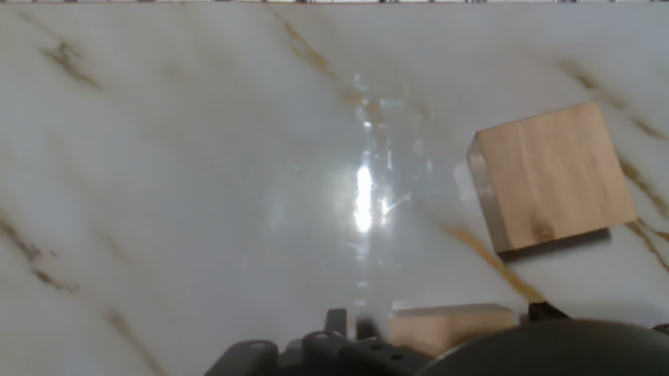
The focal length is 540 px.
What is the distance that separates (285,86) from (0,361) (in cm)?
20.2

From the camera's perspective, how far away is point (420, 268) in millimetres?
261

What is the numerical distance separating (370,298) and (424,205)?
53mm

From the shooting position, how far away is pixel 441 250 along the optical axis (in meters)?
0.261

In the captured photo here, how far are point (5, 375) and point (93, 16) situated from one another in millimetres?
195

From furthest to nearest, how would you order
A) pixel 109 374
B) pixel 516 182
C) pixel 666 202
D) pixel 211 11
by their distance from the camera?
pixel 211 11 > pixel 109 374 > pixel 666 202 > pixel 516 182

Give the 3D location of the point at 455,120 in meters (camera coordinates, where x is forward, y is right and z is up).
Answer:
(0.269, 0.060, 0.034)

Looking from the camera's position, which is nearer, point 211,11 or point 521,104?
point 521,104

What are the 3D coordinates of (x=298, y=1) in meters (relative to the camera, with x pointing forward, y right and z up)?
(0.291, -0.019, 0.100)

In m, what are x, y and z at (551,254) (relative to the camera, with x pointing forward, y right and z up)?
(0.254, 0.102, -0.031)

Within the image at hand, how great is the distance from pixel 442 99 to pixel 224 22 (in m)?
0.124

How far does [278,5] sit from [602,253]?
8.06 inches

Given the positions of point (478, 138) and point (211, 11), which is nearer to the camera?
point (478, 138)

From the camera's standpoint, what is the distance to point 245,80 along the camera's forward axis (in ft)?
0.940

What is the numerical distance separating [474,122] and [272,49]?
4.41 inches

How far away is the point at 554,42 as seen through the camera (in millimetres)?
268

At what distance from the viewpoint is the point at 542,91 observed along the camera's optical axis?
265mm

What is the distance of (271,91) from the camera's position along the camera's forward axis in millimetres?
284

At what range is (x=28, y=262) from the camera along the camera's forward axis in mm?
287

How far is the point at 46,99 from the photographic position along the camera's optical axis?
0.983 ft

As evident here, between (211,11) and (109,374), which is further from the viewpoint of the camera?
(211,11)

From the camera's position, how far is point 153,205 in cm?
28.3

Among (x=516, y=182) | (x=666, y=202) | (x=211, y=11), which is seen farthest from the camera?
(x=211, y=11)
